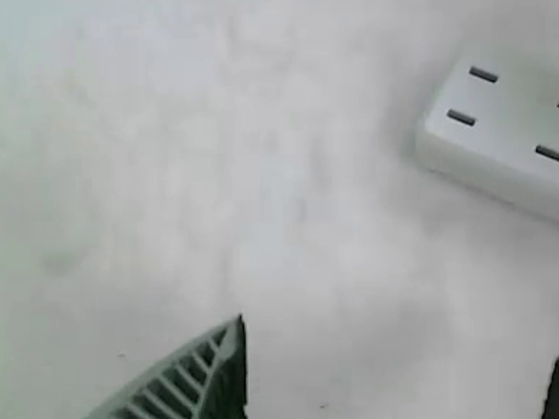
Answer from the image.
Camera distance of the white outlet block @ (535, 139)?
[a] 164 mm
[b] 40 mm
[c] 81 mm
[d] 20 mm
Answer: [a] 164 mm
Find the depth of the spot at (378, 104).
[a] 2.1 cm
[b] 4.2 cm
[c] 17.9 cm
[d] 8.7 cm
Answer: [c] 17.9 cm
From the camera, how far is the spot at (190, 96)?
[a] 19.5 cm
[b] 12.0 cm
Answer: [a] 19.5 cm
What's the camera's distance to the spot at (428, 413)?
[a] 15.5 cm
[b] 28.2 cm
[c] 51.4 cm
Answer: [a] 15.5 cm
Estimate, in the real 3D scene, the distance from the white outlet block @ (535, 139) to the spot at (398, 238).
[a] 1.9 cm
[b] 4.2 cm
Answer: [b] 4.2 cm
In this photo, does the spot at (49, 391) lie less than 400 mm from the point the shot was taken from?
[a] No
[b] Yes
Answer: [b] Yes
